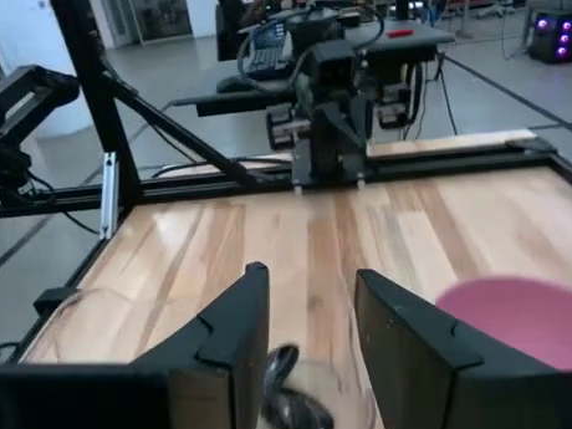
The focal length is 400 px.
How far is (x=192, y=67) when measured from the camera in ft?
16.952

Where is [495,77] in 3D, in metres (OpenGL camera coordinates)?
(2.135, 1.396, -4.166)

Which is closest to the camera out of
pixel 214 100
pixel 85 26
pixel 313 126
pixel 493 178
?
pixel 313 126

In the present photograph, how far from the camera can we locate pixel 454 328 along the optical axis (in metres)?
0.072

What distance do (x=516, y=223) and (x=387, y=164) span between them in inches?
9.52

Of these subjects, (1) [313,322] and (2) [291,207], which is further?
(2) [291,207]

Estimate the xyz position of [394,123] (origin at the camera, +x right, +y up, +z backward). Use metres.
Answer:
(0.140, 0.117, -0.526)

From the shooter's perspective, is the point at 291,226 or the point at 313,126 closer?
the point at 313,126

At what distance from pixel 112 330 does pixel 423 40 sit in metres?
1.028

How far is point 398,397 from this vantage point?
78 millimetres

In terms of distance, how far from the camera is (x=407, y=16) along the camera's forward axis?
144.9 cm

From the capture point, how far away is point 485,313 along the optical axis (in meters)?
0.361

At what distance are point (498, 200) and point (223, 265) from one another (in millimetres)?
420

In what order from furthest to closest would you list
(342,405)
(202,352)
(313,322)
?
(313,322)
(342,405)
(202,352)

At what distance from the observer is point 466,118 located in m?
3.361

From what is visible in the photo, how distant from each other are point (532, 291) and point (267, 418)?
10.06 inches

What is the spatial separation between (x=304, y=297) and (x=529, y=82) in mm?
4341

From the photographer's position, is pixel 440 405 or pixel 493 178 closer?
pixel 440 405

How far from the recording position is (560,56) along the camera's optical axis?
4328 mm

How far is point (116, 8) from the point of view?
5.740 meters

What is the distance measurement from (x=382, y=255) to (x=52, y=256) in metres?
2.490

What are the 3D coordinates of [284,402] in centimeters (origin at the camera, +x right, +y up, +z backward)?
(-0.2, -16.6, -35.6)

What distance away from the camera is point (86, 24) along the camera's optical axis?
603mm
